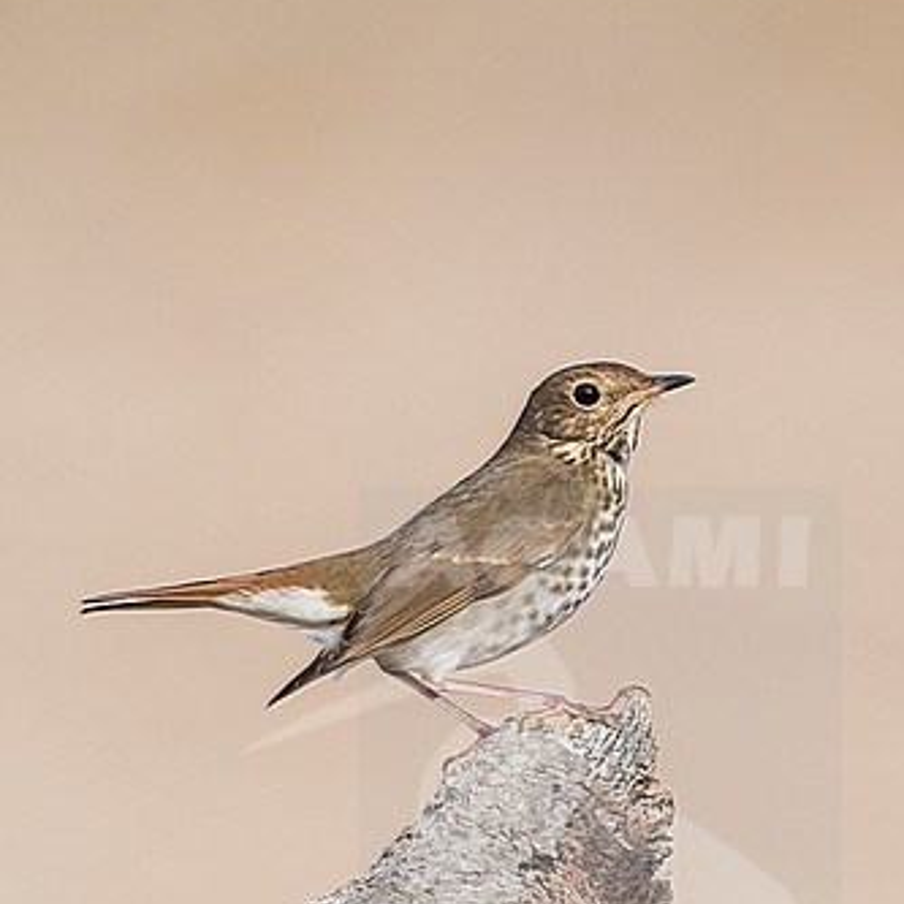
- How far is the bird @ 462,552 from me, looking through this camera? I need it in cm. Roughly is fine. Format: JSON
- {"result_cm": 77}
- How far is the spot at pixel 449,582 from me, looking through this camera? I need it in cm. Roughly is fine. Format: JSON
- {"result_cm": 77}
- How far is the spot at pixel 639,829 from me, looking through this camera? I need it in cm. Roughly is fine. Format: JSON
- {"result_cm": 61}
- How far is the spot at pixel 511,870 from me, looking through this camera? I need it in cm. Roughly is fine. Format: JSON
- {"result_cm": 56}
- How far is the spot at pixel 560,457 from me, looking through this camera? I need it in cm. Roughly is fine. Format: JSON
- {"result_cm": 79}
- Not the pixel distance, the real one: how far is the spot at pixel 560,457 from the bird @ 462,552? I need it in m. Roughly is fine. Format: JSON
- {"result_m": 0.04}
